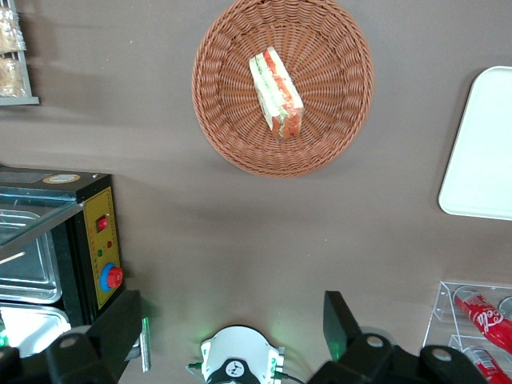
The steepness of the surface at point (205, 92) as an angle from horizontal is 62 degrees.
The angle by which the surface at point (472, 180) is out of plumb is 89 degrees.
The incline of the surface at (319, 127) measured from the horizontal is 8 degrees.
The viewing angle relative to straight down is 20 degrees.
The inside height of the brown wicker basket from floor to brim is 0.04 meters.
